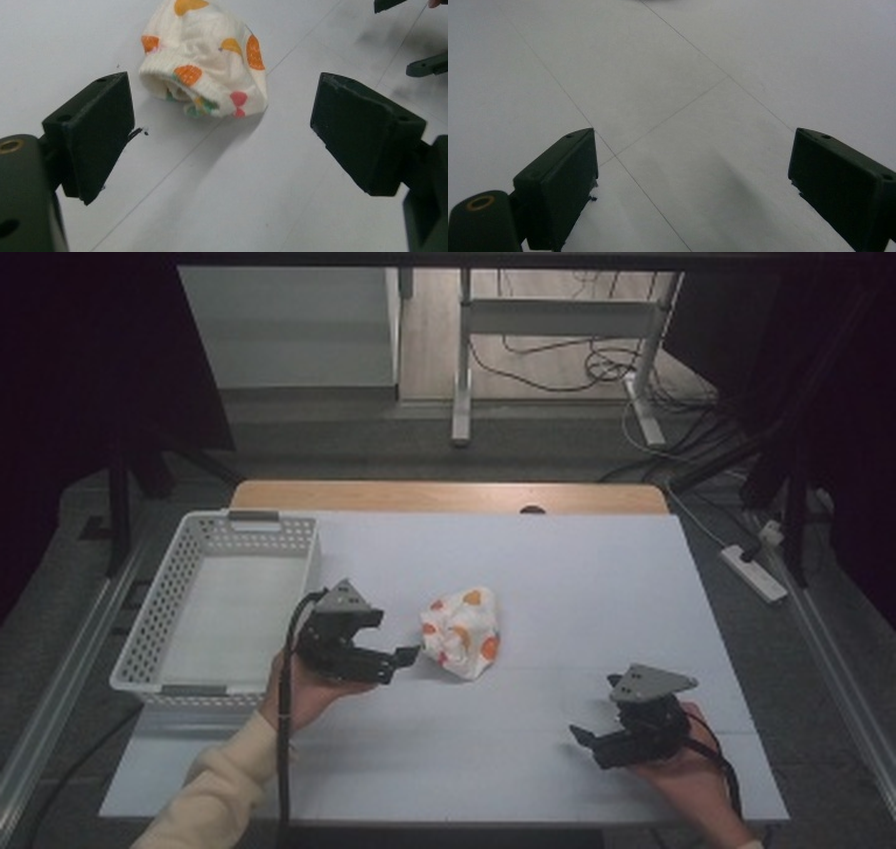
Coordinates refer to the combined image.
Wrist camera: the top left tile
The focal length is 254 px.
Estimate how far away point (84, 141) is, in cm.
7.5
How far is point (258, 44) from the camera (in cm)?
23.7
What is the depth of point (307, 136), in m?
0.222
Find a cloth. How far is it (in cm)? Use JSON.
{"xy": [204, 54], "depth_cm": 17.7}
